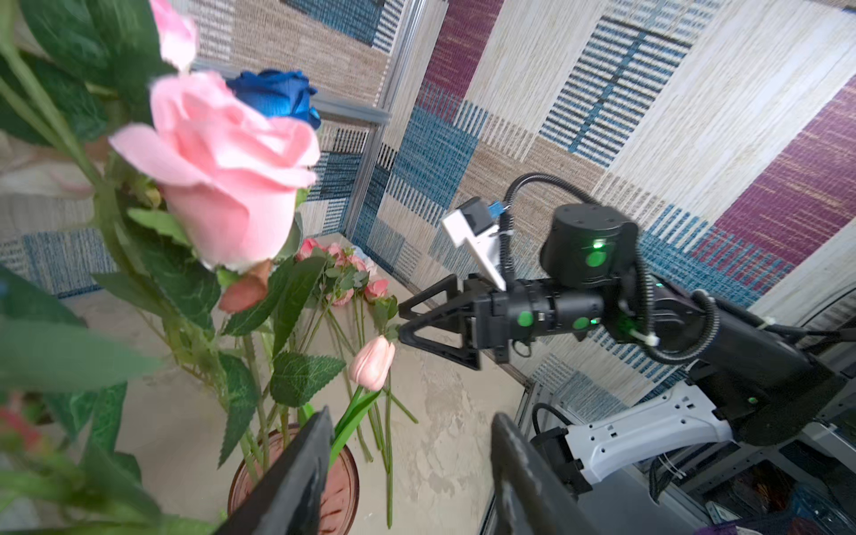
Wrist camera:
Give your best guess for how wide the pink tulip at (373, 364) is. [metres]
roughly 0.030 m

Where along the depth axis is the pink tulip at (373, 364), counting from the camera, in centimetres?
roughly 25.4 cm

